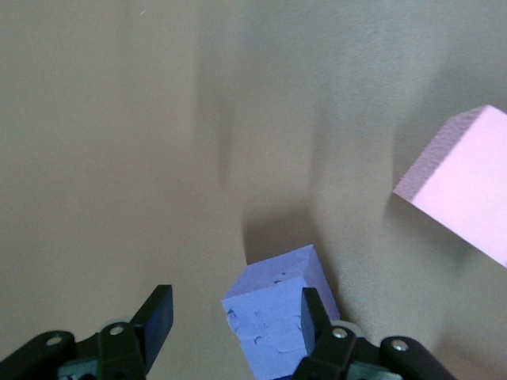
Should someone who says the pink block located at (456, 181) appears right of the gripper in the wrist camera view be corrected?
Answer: no
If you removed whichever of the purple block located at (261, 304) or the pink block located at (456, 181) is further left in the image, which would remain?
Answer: the pink block
